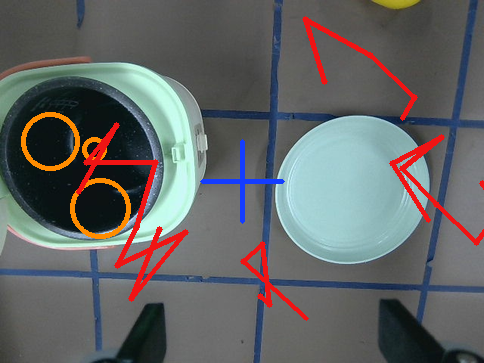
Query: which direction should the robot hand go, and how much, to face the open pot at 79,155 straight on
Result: I'd say 204mm to the left and 66mm up.
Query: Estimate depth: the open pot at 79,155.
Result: About 407mm.
